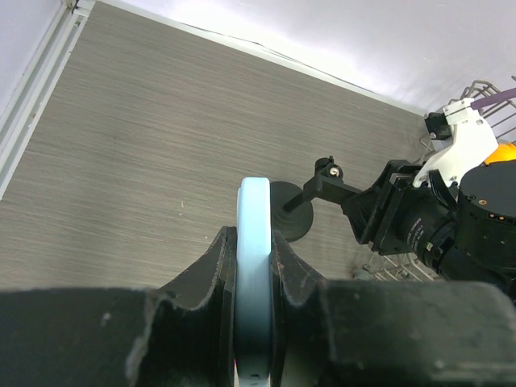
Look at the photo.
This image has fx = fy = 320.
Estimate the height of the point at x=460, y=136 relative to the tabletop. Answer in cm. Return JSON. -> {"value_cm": 33.8}
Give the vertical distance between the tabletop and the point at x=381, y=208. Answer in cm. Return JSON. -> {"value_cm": 25.3}
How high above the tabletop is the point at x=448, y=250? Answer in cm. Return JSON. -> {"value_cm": 30.6}
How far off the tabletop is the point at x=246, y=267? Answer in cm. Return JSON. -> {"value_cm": 39.9}
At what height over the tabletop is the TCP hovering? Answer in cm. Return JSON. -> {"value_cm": 36.1}
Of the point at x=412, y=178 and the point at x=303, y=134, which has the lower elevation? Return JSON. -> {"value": "point at x=303, y=134"}
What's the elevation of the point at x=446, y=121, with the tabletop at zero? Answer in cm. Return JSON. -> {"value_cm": 33.6}
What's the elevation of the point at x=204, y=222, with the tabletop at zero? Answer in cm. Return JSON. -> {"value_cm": 0.0}
